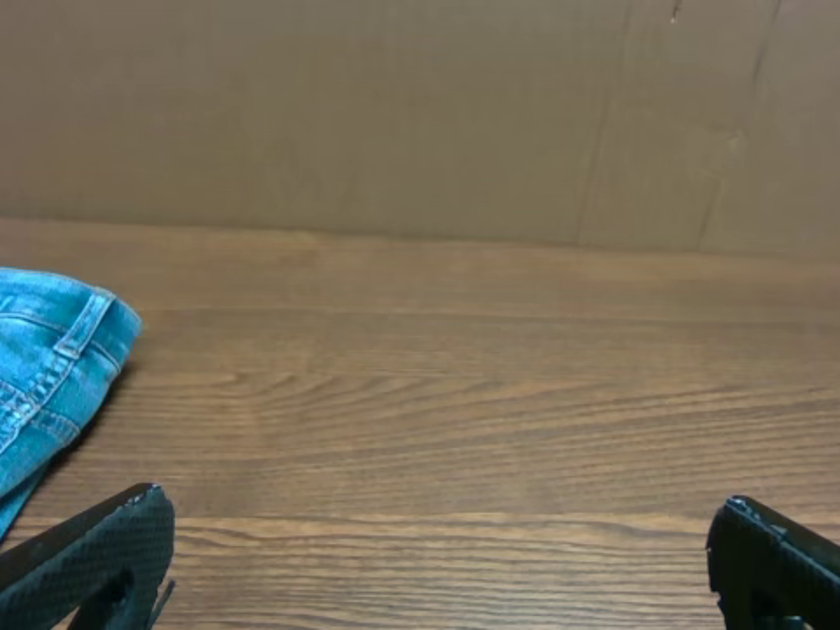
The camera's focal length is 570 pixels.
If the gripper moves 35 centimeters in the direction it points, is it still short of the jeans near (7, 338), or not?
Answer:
no
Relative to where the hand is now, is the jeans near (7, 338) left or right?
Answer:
left
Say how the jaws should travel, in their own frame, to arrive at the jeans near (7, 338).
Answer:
23.8 centimeters left / 7.4 centimeters down / 19.8 centimeters forward
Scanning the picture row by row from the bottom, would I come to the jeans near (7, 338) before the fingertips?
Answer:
no
